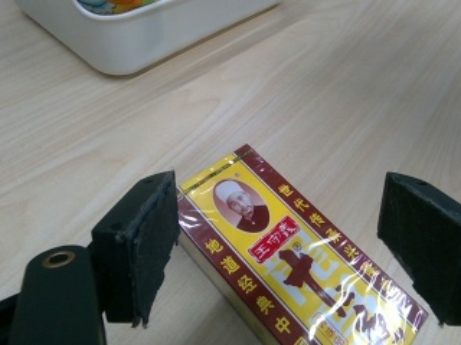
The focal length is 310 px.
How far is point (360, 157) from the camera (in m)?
0.22
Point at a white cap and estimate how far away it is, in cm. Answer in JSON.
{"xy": [228, 187], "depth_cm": 15.8}
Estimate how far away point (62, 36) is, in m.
0.21
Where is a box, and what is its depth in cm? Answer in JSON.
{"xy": [311, 293], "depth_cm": 13.4}
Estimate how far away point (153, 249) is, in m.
0.08
